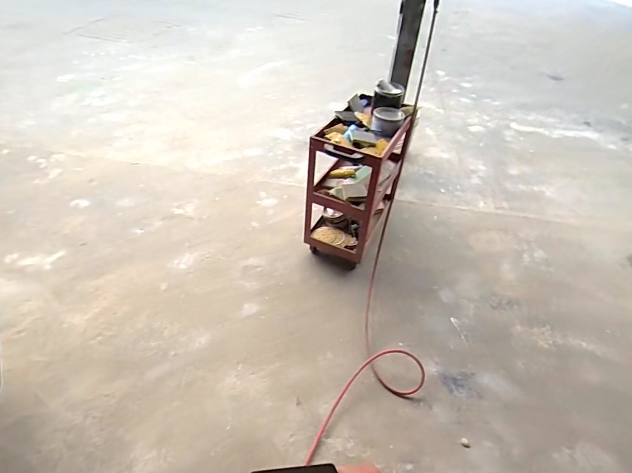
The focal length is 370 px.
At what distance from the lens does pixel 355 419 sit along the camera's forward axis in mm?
1407

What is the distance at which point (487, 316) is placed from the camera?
173.7cm

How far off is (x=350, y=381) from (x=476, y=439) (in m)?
0.51

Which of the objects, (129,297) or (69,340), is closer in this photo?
(69,340)

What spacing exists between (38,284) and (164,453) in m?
1.07

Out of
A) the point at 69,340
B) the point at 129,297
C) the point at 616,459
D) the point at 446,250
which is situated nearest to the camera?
the point at 616,459

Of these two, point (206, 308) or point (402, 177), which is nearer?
point (206, 308)

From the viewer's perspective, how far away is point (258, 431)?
4.519 ft

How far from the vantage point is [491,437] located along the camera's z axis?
4.556 ft

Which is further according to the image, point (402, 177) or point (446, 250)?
point (402, 177)

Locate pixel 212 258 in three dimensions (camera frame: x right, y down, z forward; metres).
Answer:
(-0.550, 0.117, 1.955)

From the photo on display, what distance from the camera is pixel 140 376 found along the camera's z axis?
149.1 centimetres

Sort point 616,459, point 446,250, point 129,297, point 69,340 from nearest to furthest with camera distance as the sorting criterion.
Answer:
point 616,459 < point 69,340 < point 129,297 < point 446,250

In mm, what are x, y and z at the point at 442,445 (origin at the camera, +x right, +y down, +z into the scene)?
(468, 776, 1363)

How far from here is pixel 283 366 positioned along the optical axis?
154.1 centimetres

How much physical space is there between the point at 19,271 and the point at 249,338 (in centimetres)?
119.3

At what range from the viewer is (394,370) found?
153.3cm

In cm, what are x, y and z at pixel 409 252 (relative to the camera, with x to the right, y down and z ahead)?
(54.9, 9.7, 216.1)

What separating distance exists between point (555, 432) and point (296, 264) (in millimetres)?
1313

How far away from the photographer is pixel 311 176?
5.534ft

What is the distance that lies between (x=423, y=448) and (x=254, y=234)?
4.328ft

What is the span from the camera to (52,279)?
1.81 m

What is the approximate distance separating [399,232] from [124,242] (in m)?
1.55
